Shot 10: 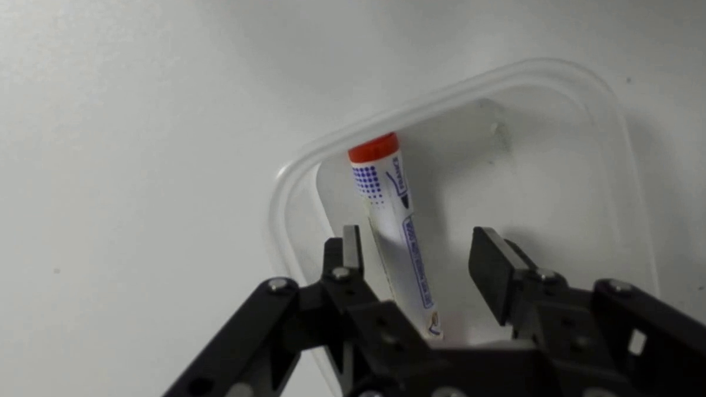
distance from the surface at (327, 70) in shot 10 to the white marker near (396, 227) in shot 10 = 67 millimetres.
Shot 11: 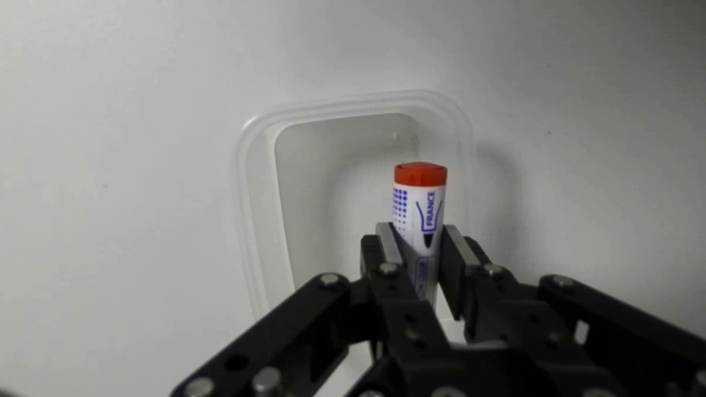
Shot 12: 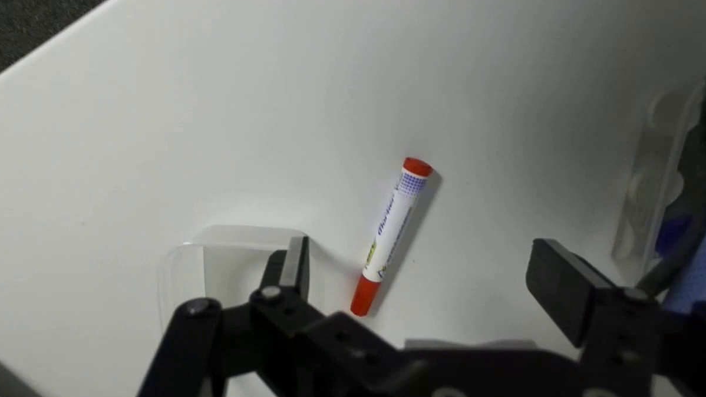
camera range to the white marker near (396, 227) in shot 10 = 173 millimetres.
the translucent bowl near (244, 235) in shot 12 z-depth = 321 millimetres.
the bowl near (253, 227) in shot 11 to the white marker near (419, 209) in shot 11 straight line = 126 millimetres.
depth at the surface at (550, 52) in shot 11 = 235 millimetres.
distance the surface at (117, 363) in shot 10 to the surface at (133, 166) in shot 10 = 99 millimetres.
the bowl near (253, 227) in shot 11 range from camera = 254 millimetres.
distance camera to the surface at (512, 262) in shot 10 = 139 millimetres.
